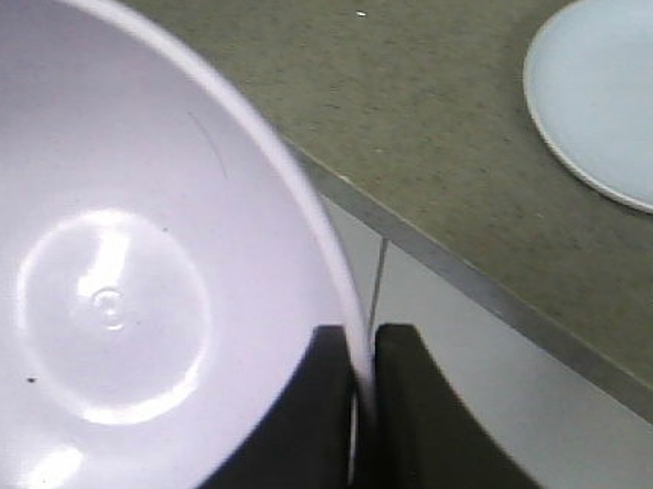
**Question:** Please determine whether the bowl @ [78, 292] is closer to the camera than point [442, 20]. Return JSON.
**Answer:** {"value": true}

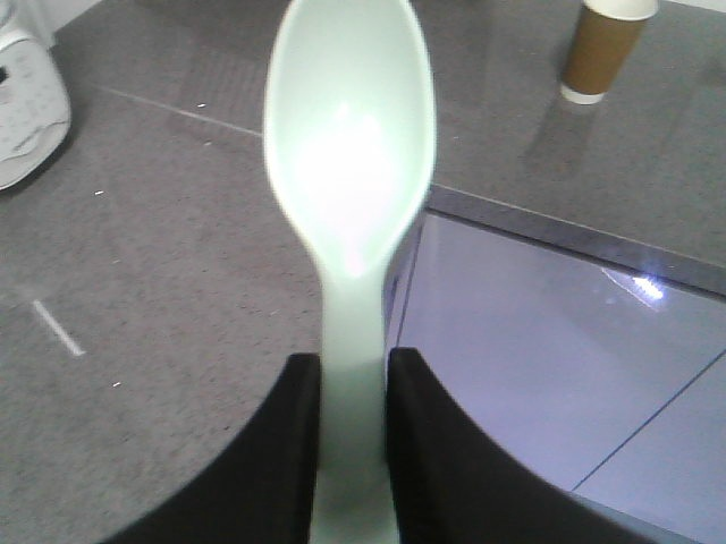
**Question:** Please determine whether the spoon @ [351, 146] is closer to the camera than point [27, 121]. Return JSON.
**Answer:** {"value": true}

